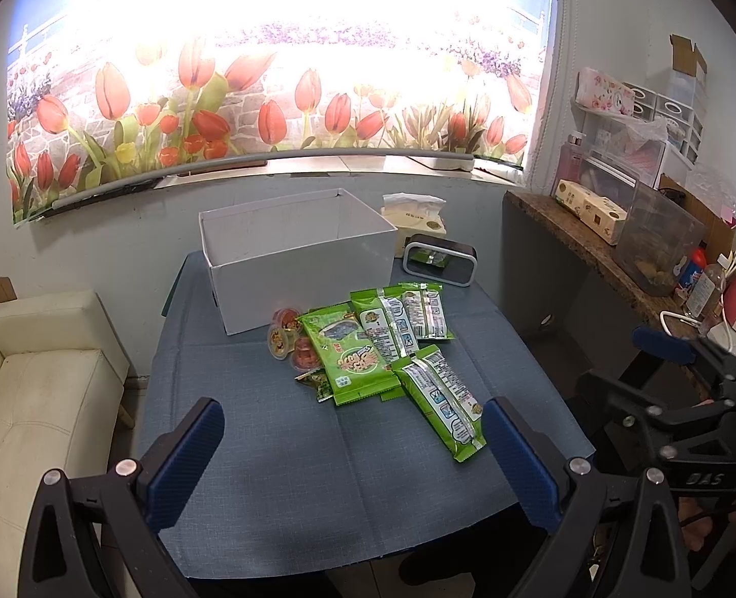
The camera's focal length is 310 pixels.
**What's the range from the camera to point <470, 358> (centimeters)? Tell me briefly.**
Approximately 44.0 cm.

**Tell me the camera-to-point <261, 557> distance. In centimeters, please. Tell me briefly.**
Its depth is about 20.7 cm.

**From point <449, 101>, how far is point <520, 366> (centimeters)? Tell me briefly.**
Straight line: 63.6 cm.

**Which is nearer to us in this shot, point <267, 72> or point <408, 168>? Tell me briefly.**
Point <267, 72>.

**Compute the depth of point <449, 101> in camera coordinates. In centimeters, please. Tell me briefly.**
Somewhere near 65.3 cm.

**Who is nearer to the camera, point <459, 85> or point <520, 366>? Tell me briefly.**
Closer: point <520, 366>

